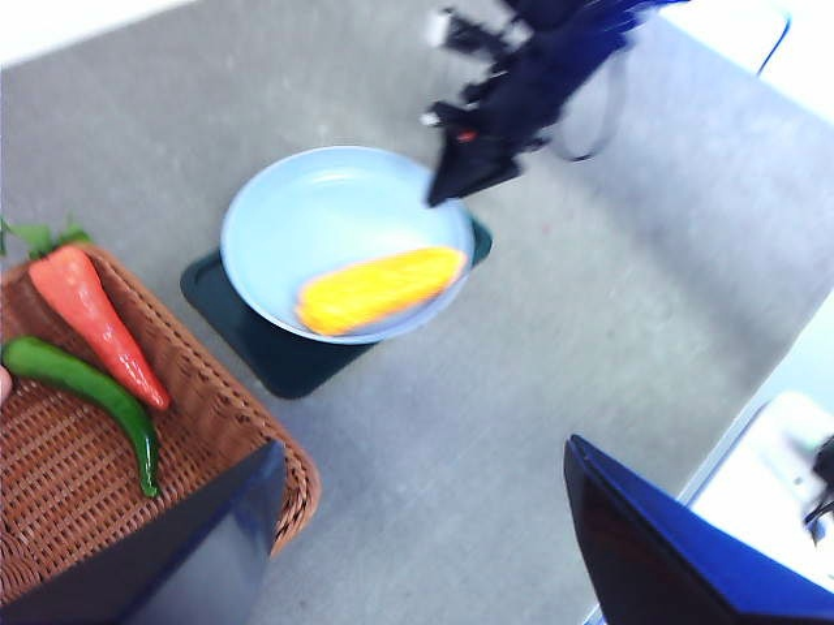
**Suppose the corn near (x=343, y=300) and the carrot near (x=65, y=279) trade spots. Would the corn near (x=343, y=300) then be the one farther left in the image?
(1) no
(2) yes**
2

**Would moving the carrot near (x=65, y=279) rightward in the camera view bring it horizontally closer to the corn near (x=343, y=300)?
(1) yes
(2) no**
1

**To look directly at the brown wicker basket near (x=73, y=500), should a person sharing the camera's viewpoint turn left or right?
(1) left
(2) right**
1

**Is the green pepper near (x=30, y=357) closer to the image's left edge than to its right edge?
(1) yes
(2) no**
1

